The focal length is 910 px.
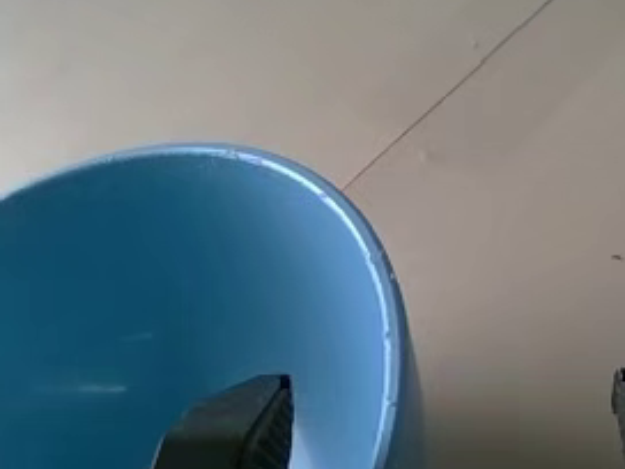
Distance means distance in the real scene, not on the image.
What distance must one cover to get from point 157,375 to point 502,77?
4.85 inches

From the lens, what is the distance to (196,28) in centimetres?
35.0

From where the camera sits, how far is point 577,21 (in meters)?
0.250

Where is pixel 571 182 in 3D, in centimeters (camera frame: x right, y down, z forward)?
(6.0, -1.2, 20.7)

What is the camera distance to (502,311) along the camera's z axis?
0.614 feet

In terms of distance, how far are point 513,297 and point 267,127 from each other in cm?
11.6

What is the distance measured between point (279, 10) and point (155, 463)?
27.4 centimetres

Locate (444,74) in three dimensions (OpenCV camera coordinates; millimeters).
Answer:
(38, -45, 260)

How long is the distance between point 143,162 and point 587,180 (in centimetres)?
9.9

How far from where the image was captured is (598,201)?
19.9cm

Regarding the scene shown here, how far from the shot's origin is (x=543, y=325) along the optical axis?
0.180m

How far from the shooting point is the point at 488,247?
0.204 m

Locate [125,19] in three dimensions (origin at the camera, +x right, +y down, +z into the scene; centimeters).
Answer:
(-7.6, -8.7, 38.7)

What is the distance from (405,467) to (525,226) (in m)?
0.111

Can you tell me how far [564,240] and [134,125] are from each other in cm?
17.3

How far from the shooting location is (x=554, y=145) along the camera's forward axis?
0.717 feet

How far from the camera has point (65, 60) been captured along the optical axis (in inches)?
15.17

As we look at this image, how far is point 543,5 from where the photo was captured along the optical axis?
26.3 centimetres
